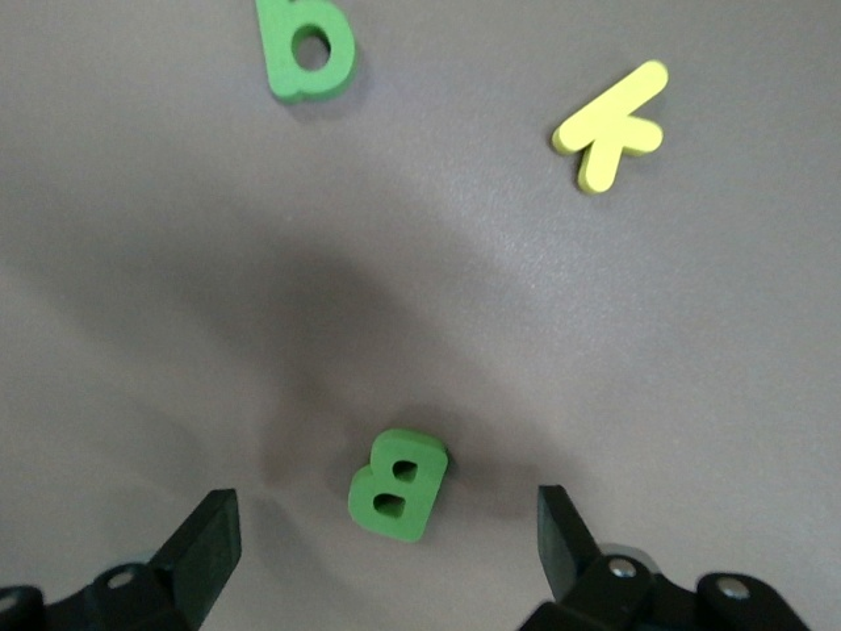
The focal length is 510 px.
the green letter near (287,23) up/down from approach axis (gripper frame) = up: 5.5 inches
fingertip-to-green letter near (287,23) lateral offset = left: 1.0 inches
